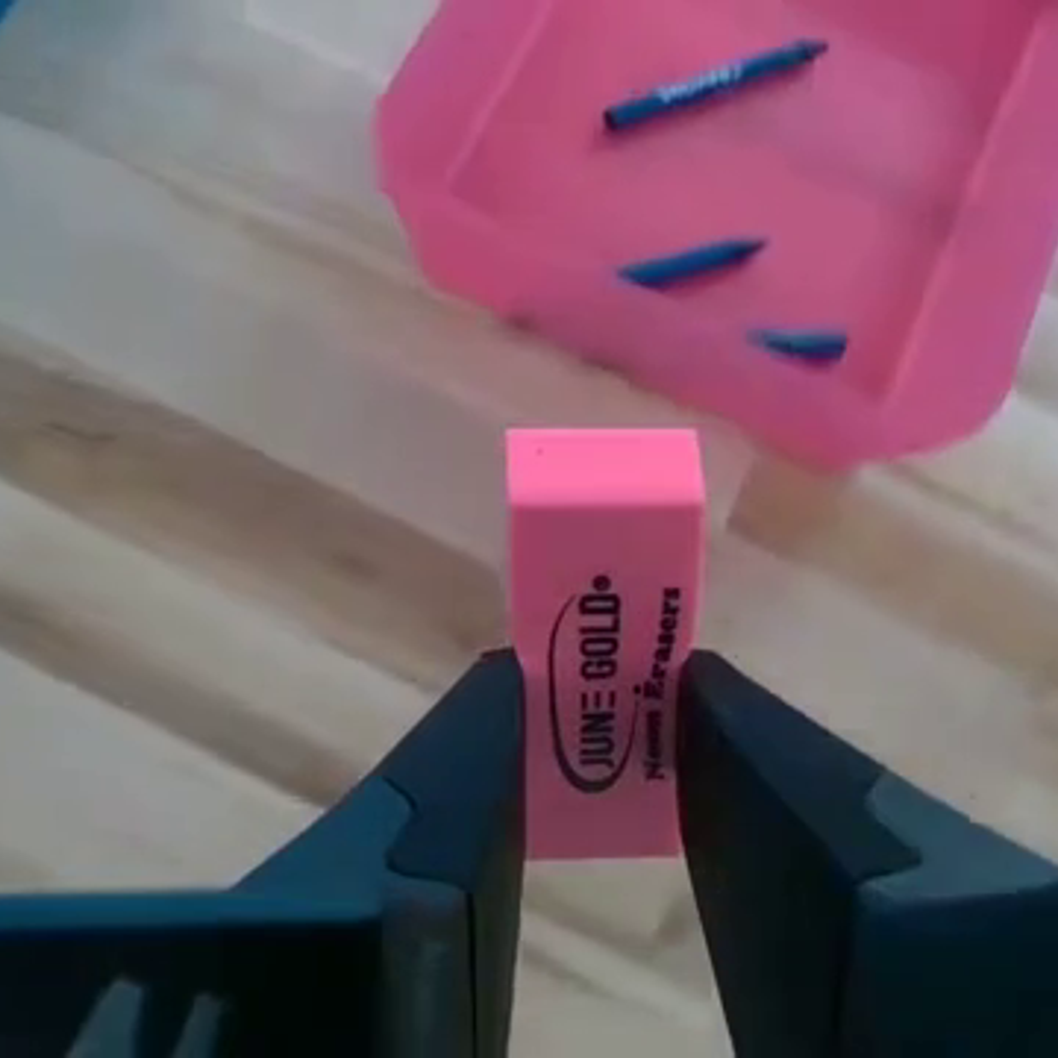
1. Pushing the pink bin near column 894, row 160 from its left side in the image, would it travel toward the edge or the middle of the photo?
the edge
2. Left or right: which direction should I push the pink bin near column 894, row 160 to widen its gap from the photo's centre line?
right
